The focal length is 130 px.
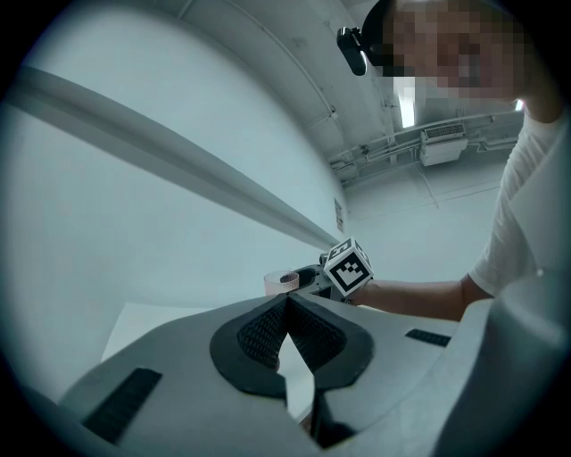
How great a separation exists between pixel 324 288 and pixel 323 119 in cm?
220.7

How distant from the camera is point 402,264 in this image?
1865 millimetres

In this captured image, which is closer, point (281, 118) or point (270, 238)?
point (270, 238)

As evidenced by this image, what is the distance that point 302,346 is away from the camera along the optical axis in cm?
8.0

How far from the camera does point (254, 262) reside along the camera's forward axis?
0.877 m

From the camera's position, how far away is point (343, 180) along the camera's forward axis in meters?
2.820

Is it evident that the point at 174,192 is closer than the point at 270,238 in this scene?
Yes

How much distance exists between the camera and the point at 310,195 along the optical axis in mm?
1389

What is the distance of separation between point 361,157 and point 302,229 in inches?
79.91

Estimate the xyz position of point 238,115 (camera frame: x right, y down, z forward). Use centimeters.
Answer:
(-33.4, -81.2, 77.2)

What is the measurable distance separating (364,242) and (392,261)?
620 mm

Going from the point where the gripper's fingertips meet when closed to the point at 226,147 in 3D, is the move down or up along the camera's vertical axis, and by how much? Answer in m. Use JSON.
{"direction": "up", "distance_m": 0.514}

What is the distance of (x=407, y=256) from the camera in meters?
1.852

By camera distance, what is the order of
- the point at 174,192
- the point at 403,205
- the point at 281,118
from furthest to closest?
the point at 403,205, the point at 281,118, the point at 174,192

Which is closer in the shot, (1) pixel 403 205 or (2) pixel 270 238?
(2) pixel 270 238

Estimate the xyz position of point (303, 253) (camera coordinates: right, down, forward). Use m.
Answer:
(0.190, 0.261, 1.361)

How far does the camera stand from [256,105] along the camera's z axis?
954 mm

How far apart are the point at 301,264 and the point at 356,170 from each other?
2.368m

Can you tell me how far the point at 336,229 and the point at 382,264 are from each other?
1.184 m

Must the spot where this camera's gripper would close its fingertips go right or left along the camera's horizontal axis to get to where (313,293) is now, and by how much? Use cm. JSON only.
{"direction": "right", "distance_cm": 4.2}

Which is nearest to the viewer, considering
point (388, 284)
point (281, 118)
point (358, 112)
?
point (388, 284)

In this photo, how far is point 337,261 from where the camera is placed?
0.208 metres

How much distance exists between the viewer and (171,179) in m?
0.550

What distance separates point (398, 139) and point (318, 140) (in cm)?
162.6

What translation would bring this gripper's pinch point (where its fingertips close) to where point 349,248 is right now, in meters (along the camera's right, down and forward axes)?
(0.098, -0.020, 0.100)

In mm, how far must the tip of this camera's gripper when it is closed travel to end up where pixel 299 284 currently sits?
226

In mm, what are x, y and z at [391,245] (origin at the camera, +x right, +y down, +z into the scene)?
(1927, 316, 2079)
